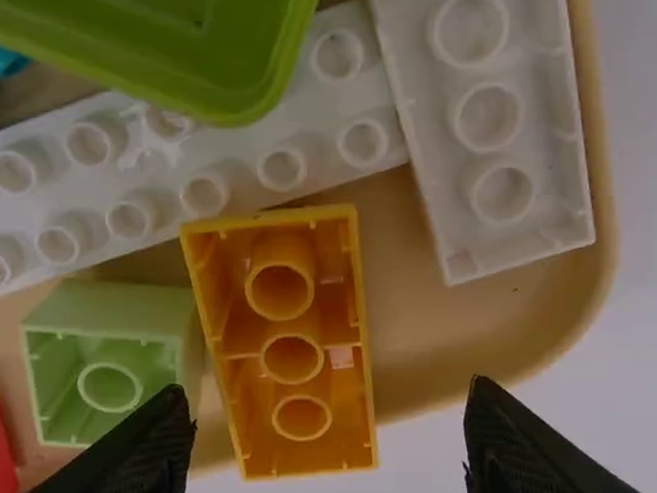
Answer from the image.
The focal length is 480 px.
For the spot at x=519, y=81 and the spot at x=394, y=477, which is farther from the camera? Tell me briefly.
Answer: The spot at x=394, y=477 sits farther back.
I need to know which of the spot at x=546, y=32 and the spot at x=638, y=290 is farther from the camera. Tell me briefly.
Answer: The spot at x=638, y=290 is the more distant one.
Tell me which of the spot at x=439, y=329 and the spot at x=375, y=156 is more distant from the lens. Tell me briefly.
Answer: The spot at x=439, y=329, by depth.
